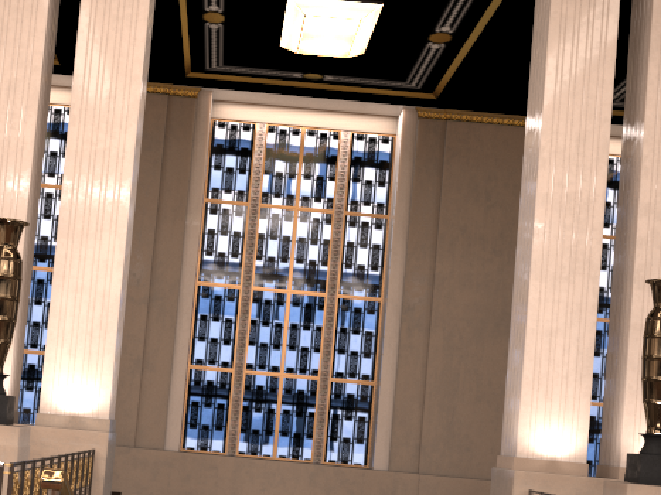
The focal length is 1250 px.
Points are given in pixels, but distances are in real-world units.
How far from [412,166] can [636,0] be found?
252 inches

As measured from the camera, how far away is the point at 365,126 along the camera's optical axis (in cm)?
2037

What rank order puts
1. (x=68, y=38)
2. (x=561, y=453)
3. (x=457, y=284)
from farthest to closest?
(x=457, y=284)
(x=68, y=38)
(x=561, y=453)

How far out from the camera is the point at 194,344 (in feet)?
64.5

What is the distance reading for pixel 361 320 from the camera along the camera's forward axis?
1994 cm

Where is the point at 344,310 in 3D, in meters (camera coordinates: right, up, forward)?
(0.21, -1.01, 19.94)

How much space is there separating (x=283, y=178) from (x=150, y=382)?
12.9 ft

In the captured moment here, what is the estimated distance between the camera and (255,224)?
19991mm

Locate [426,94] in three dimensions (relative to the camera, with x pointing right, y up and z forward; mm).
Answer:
(1448, 2334, 19606)

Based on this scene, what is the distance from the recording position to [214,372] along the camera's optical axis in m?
19.6

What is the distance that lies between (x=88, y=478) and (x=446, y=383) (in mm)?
8716

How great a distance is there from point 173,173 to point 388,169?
3.49 m

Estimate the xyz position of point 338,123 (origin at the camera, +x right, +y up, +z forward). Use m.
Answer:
(0.11, 1.97, 20.33)

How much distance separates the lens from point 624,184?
13.5 m

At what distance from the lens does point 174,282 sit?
19.1 metres

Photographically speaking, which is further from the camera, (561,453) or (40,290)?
(40,290)

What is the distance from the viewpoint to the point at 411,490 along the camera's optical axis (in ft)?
61.2

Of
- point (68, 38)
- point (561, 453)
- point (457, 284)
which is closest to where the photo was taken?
point (561, 453)

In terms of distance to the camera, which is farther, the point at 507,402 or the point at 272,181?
the point at 272,181

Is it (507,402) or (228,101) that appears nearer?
(507,402)

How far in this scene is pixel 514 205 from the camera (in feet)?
64.8

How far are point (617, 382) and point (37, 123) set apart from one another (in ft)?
21.2

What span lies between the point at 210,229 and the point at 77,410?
8.05 meters
